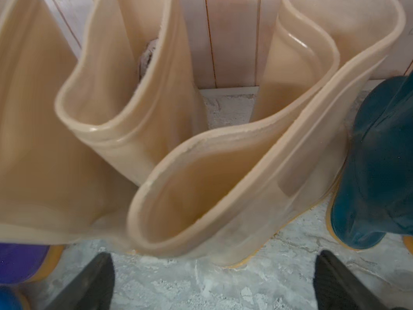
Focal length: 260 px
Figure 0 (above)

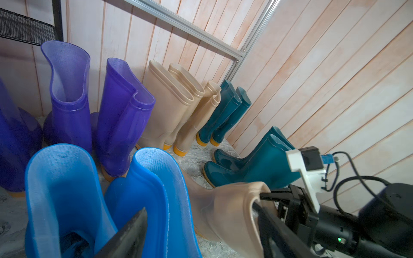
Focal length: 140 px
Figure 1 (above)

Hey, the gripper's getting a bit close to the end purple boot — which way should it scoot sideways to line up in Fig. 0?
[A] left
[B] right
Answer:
A
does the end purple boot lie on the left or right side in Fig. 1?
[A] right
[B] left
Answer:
B
